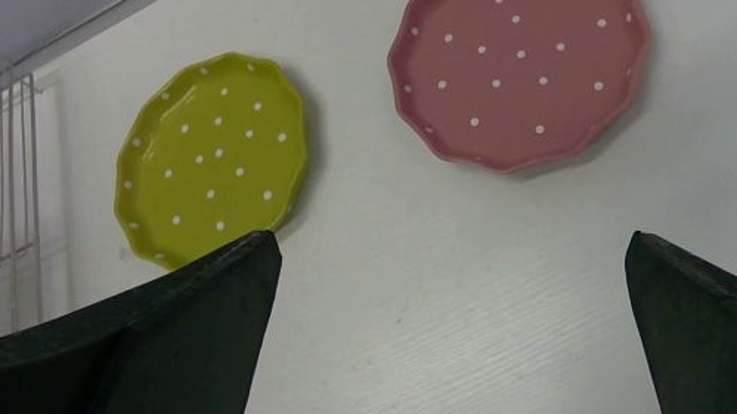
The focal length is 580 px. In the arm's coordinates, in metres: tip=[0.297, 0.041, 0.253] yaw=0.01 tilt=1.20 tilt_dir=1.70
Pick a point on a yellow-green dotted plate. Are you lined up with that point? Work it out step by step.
Yellow-green dotted plate: at (210, 158)
Spot straight below the gripper: (574, 316)
Gap right in the image ≈ -0.301 m
Gap up in the image ≈ 0.139 m
Image right, in the arm's axes = (cos(yaw), sin(yaw)) = (cos(0.01), sin(0.01)) = (1.000, 0.010)
Image up, in the arm's axes = (-sin(yaw), cos(yaw)) = (-0.010, 1.000)
Move = gap right * image right + gap up * image up = -0.301 * (1.000, 0.010) + 0.139 * (-0.010, 1.000) = (-0.302, 0.136) m
New position = tip + move = (0.297, 0.041) + (-0.302, 0.136) = (-0.005, 0.177) m
Length of the move = sqrt((-0.302)^2 + 0.136^2) = 0.331 m
Lined up (within 0.02 m)? 0.331 >= 0.02, so no
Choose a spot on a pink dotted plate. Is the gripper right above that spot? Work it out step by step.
Pink dotted plate: at (520, 55)
Spot straight below the gripper: (574, 316)
Gap right in the image ≈ -0.026 m
Gap up in the image ≈ 0.191 m
Image right, in the arm's axes = (cos(yaw), sin(yaw)) = (cos(0.01), sin(0.01)) = (1.000, 0.010)
Image up, in the arm's axes = (-sin(yaw), cos(yaw)) = (-0.010, 1.000)
Move = gap right * image right + gap up * image up = -0.026 * (1.000, 0.010) + 0.191 * (-0.010, 1.000) = (-0.028, 0.191) m
New position = tip + move = (0.297, 0.041) + (-0.028, 0.191) = (0.269, 0.232) m
Length of the move = sqrt((-0.028)^2 + 0.191^2) = 0.193 m
Lined up (within 0.02 m)? 0.193 >= 0.02, so no
